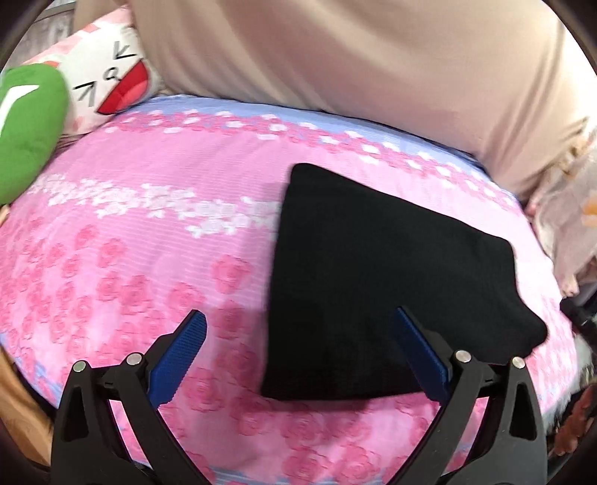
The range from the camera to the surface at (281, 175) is 30.9 cm.
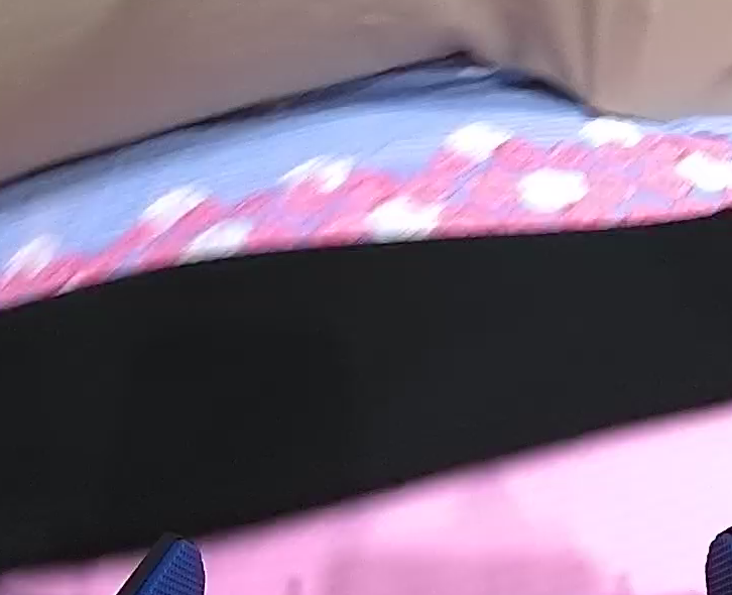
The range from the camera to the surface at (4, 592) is 19.9 cm.
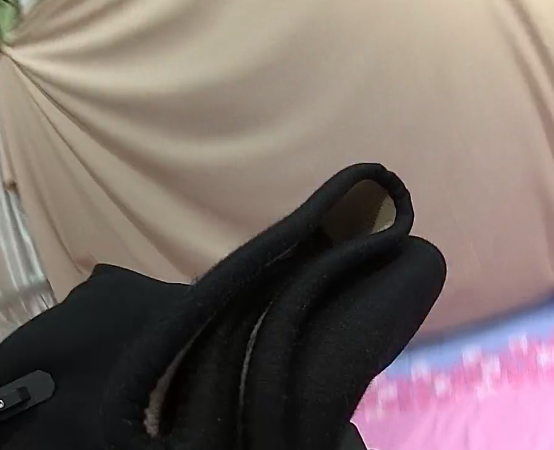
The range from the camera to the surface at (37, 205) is 94.3 cm.
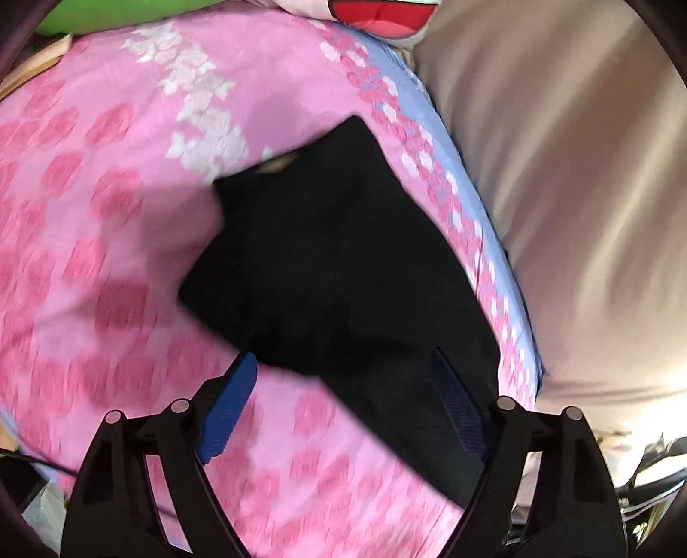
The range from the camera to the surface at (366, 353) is 18.6 cm.
